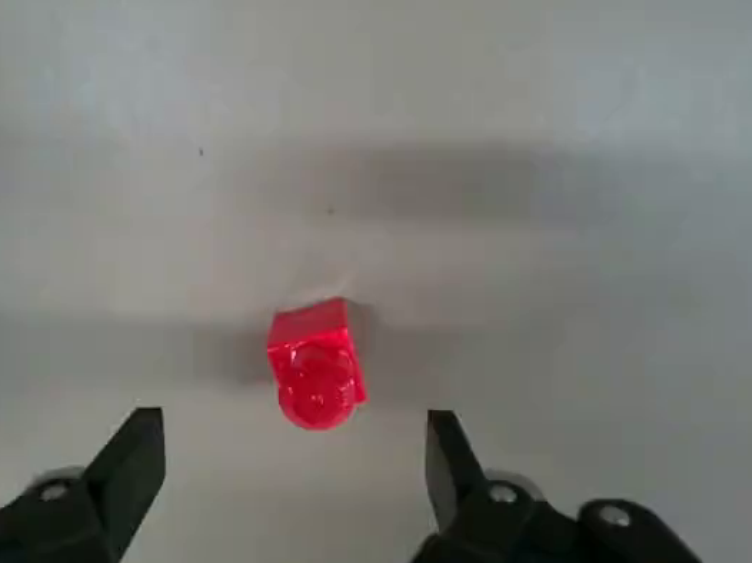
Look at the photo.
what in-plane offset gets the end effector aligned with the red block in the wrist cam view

2 millimetres right and 11 millimetres up

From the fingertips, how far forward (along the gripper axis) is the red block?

49 millimetres

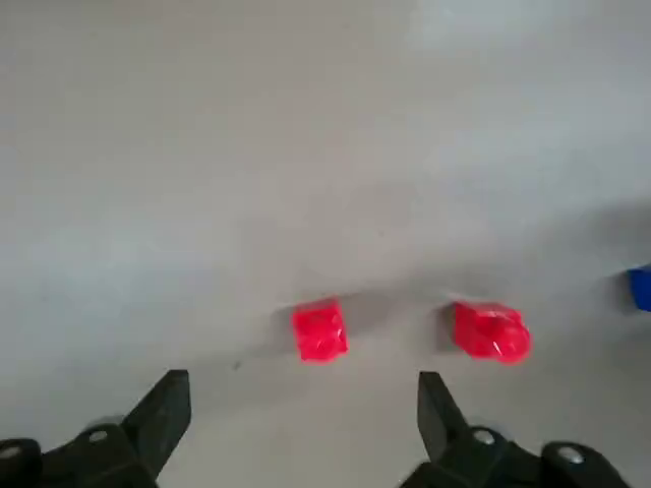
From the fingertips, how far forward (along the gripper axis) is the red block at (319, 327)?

109 millimetres

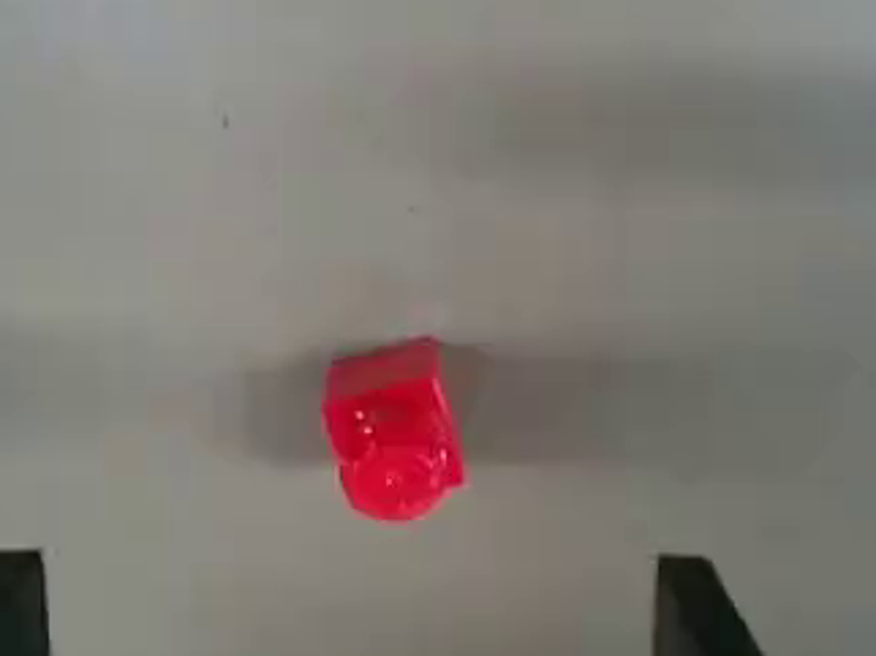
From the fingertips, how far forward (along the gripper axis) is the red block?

118 millimetres

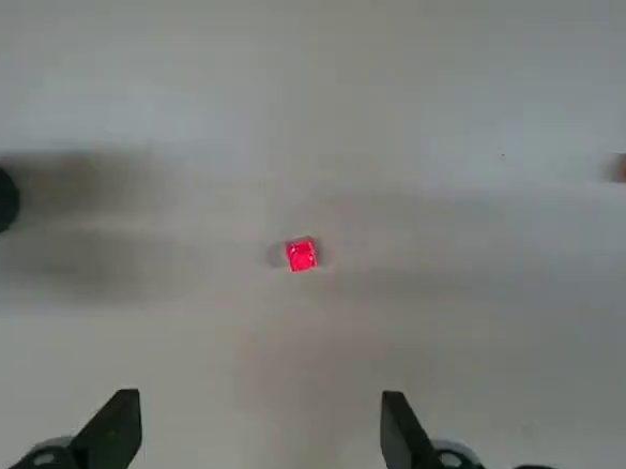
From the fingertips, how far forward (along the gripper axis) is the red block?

347 millimetres

